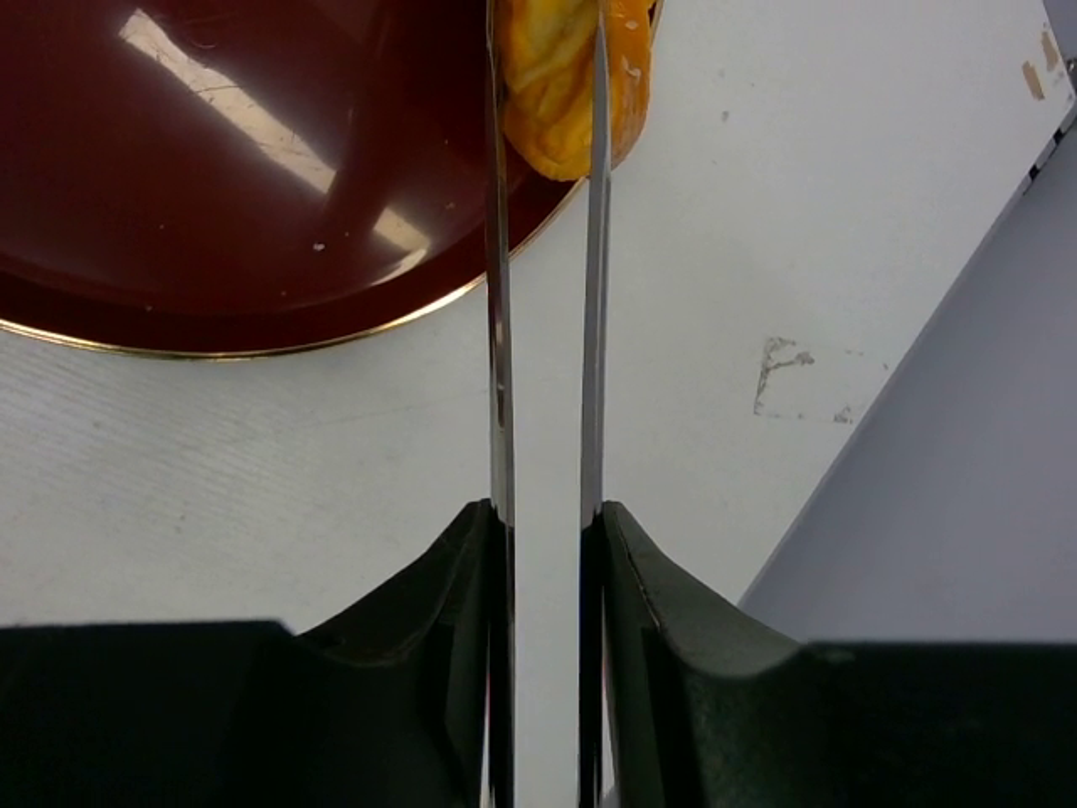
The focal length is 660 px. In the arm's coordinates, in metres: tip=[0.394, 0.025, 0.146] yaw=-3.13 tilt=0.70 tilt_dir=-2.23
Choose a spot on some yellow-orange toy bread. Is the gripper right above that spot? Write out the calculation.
Yellow-orange toy bread: pixel (544, 34)
Going straight down, the gripper lands at: (389, 357)
Gap right in the picture: about 0.033 m
Gap up in the picture: about 0.105 m
Picture right, in the arm's axes = (cos(yaw), sin(yaw)) = (cos(-3.13), sin(-3.13)) = (-1.000, -0.012)
Picture up, in the arm's axes = (-sin(yaw), cos(yaw)) = (0.012, -1.000)
Move = gap right * picture right + gap up * picture up = 0.033 * (-1.000, -0.012) + 0.105 * (0.012, -1.000) = (-0.032, -0.105) m
Target = tip + move = (0.394, 0.025) + (-0.032, -0.105) = (0.362, -0.080) m
Length of the move = sqrt((-0.032)^2 + (-0.105)^2) = 0.110 m
Lined up (within 0.02 m)? 0.110 >= 0.02, so no
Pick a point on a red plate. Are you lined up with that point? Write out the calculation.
Red plate: pixel (238, 175)
Going straight down, the gripper lands at: (389, 357)
Gap right in the picture: about -0.046 m
Gap up in the picture: about 0.068 m
Picture right, in the arm's axes = (cos(yaw), sin(yaw)) = (cos(-3.13), sin(-3.13)) = (-1.000, -0.012)
Picture up, in the arm's axes = (-sin(yaw), cos(yaw)) = (0.012, -1.000)
Move = gap right * picture right + gap up * picture up = -0.046 * (-1.000, -0.012) + 0.068 * (0.012, -1.000) = (0.047, -0.067) m
Target = tip + move = (0.394, 0.025) + (0.047, -0.067) = (0.441, -0.042) m
Length of the move = sqrt(0.047^2 + (-0.067)^2) = 0.082 m
Lined up (within 0.02 m)? 0.082 >= 0.02, so no
